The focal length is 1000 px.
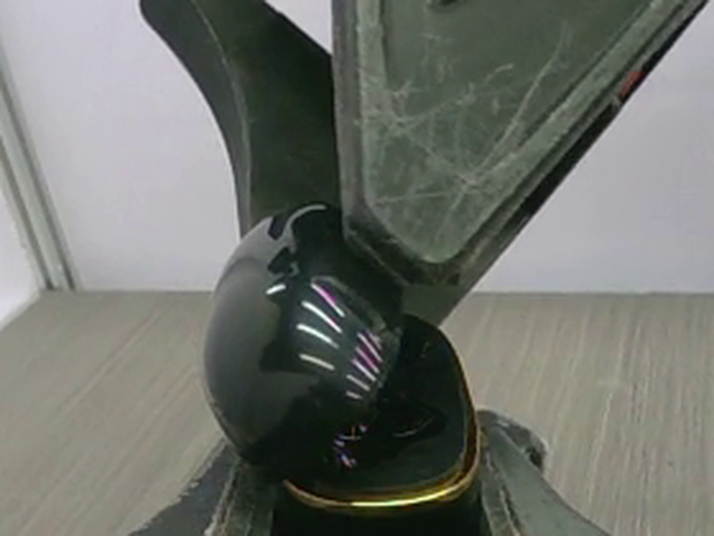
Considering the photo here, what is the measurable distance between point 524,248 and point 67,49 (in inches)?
17.11

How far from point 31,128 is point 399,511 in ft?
3.008

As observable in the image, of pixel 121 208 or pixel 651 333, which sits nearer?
pixel 651 333

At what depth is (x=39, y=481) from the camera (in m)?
0.682

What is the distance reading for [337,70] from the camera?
0.120 m

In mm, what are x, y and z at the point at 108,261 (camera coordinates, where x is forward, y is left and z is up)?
(990, 242, 5)

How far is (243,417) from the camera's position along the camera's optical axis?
0.334 ft

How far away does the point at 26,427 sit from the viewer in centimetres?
74.9

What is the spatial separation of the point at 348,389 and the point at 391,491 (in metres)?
0.011

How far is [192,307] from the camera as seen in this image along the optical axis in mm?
883

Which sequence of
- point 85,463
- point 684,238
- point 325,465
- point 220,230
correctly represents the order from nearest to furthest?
point 325,465, point 85,463, point 684,238, point 220,230

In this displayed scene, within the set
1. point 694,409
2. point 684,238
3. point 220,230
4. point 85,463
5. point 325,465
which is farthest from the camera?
point 220,230

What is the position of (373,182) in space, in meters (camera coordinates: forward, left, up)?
(0.109, -0.002, 0.009)

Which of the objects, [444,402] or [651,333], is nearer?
[444,402]

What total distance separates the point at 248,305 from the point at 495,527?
34 millimetres

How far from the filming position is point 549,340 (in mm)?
727

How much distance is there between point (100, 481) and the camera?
669mm

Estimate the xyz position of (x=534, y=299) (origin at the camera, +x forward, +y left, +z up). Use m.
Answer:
(0.788, -0.140, -0.026)

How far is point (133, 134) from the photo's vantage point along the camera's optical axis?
0.914m

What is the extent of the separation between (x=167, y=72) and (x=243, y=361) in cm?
80.8

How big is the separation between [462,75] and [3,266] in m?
0.914

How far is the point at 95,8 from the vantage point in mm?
869

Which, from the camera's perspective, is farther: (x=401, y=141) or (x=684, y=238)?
(x=684, y=238)
